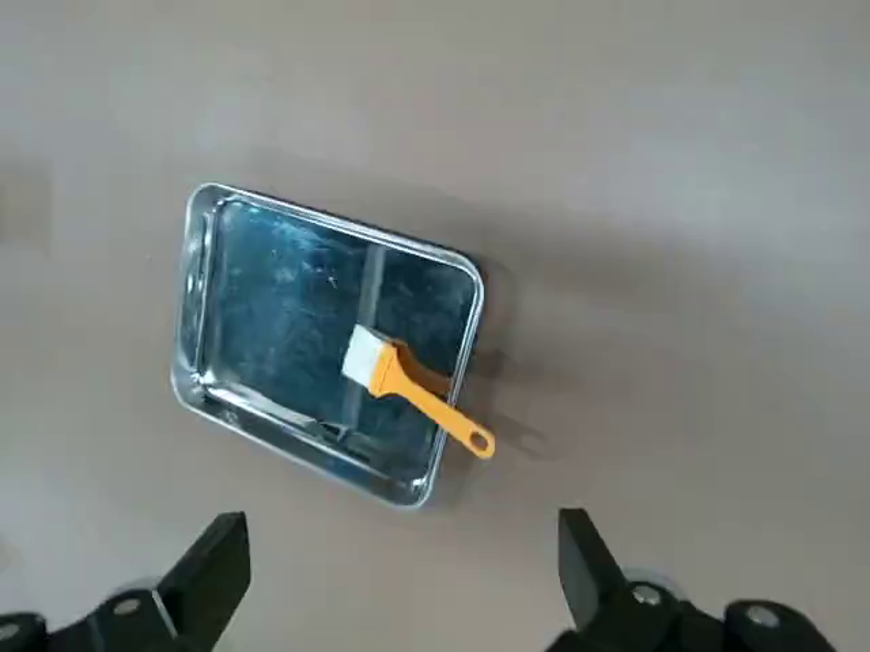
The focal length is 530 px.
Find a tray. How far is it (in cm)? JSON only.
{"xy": [282, 277], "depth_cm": 43.9}
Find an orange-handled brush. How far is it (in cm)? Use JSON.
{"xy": [373, 366], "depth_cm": 40.9}
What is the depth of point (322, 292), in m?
0.427
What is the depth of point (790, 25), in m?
0.283
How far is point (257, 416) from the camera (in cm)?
47.3
